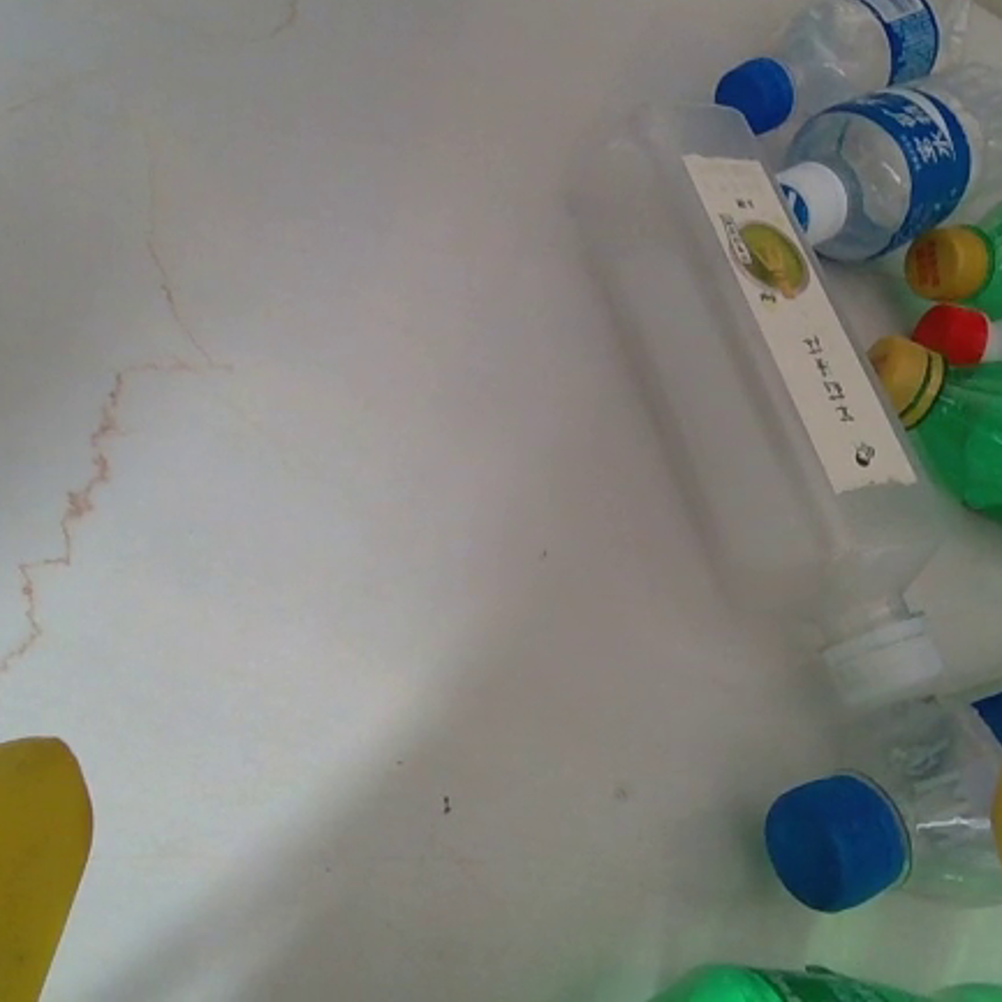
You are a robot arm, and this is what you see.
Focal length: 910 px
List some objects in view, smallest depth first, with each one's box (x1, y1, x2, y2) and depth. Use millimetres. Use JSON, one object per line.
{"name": "clear bottle blue cap", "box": [764, 775, 909, 912], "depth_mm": 223}
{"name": "frosted plastic bottle", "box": [569, 104, 946, 703], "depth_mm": 255}
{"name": "clear bottle white cap", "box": [822, 616, 944, 708], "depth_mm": 256}
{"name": "clear bottle white cap", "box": [775, 162, 849, 245], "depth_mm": 338}
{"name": "white bottle red cap", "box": [912, 303, 990, 366], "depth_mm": 360}
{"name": "clear bottle blue cap", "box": [715, 58, 796, 134], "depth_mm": 380}

